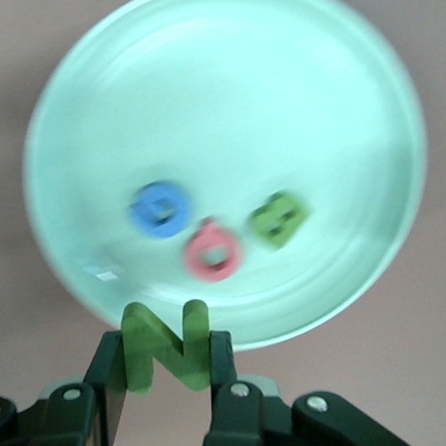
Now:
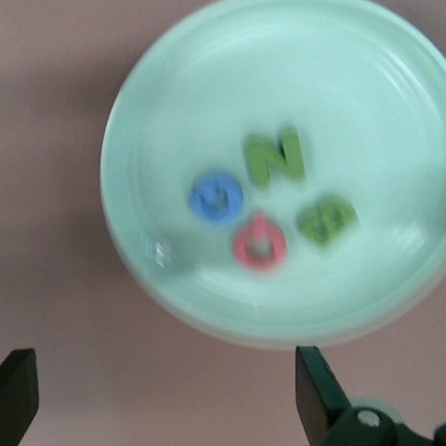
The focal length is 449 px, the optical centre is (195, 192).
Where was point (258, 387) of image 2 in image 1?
hidden
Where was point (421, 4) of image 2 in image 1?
out of view
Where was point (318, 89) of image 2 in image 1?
[253, 82]
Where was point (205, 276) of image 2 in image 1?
[159, 294]
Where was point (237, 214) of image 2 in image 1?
[184, 224]
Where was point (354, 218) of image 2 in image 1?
[307, 213]
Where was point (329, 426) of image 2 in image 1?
on the gripper
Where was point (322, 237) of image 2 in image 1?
[277, 236]
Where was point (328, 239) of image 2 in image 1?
[283, 237]
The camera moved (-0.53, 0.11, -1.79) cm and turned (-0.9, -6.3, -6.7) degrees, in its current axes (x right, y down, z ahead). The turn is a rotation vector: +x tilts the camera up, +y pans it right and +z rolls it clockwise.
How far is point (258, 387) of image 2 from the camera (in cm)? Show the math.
Same point in image 1: hidden, so can't triangulate
Depth ~ 32.4 cm
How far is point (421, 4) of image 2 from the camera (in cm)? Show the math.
Same point in image 1: out of view, so can't triangulate
Depth ~ 22.5 cm
